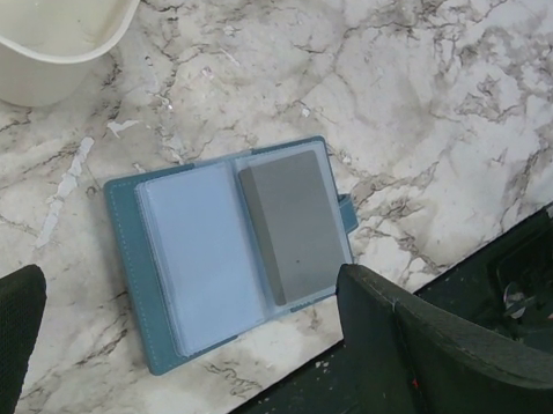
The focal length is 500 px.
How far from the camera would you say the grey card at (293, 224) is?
30.3 centimetres
